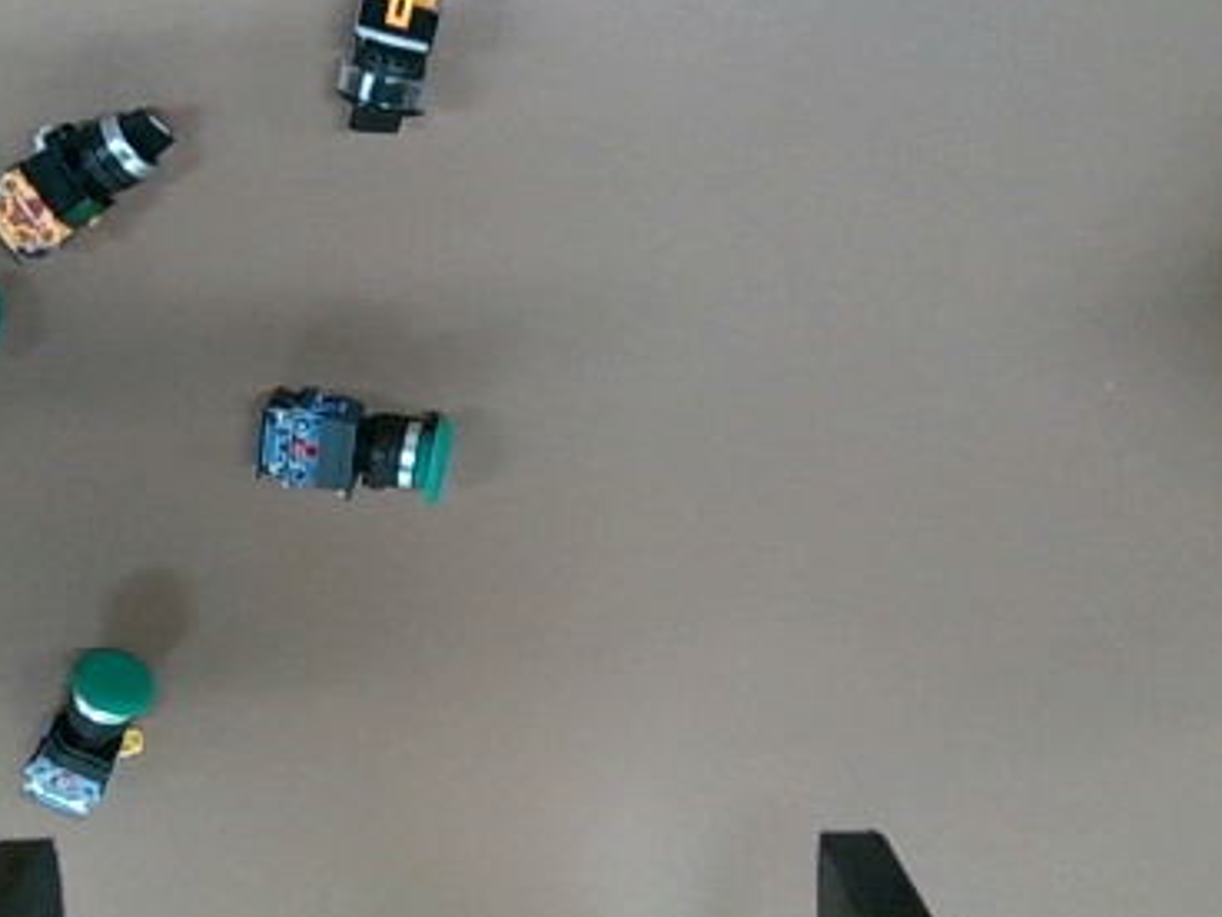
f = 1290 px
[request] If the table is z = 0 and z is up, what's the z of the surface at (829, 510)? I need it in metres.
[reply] The surface at (829, 510) is 0.000 meters above the table.
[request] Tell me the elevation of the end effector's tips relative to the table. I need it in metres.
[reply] To bring its tips level with the table, the hand must descend 0.389 meters.
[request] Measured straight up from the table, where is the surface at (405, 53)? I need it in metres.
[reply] Relative to the table, the height of the surface at (405, 53) is 0.032 meters.
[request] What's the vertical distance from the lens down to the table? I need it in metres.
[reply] The lens's height over the table is 0.521 meters.
